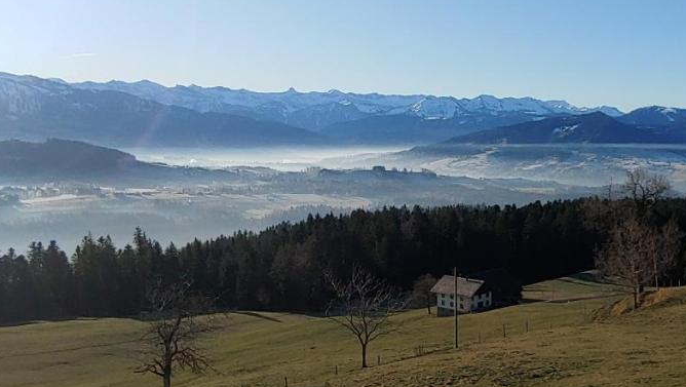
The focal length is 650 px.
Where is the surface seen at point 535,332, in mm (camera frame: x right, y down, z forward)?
(14825, 10700, 48712)

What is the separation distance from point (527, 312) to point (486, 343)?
22.8 m

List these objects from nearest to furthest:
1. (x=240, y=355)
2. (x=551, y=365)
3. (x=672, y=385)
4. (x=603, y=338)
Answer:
(x=672, y=385)
(x=551, y=365)
(x=603, y=338)
(x=240, y=355)

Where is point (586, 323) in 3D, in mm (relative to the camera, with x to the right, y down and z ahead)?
(18915, 10159, 48864)

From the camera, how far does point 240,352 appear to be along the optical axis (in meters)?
63.7

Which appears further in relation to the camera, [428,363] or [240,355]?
[240,355]

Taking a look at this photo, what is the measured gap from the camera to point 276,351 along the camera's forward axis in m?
60.0

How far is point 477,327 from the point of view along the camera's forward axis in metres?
57.2

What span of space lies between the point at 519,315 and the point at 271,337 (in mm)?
25935

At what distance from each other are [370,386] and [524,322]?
90.2 feet

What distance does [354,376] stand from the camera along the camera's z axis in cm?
3867

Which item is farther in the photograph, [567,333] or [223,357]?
[223,357]

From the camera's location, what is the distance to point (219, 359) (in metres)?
61.1

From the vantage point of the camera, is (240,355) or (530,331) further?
(240,355)

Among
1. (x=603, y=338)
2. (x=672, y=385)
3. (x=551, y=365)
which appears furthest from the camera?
(x=603, y=338)

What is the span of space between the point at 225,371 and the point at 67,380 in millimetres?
18776

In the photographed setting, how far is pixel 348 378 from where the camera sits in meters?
38.3

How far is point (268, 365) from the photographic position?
52.3m

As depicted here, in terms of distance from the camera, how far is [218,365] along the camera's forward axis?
57.6m

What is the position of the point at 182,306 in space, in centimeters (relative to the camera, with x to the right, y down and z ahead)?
(-1087, 779, 4517)

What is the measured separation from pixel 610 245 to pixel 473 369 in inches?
1688

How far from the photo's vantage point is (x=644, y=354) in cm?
3204

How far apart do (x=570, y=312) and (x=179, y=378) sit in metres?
36.4
